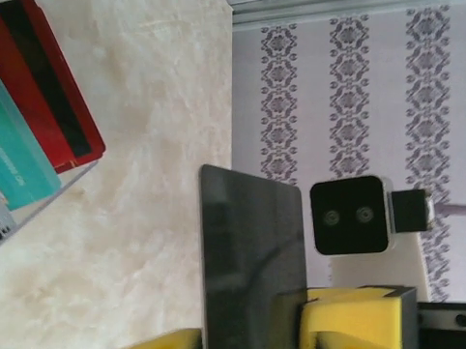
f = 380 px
[request] Of the two objects the dark grey credit card at (248,283) and the teal card at (3,143), which is at the greater distance from the gripper's fingertips?
a: the dark grey credit card
b: the teal card
[reply] b
[request] From the camera's view, to reach the red card at (45,80), which way must the dark grey credit card at (248,283) travel horizontally?
a: right
b: left
[reply] b
[request] In image coordinates, must the red card at (45,80) move up or down to reach the dark grey credit card at (248,283)?
a: down
b: up
[reply] a
[request] To end up at the red card at (45,80), does the dark grey credit card at (248,283) have to move farther from the camera or closer to it?
a: closer
b: farther
[reply] b
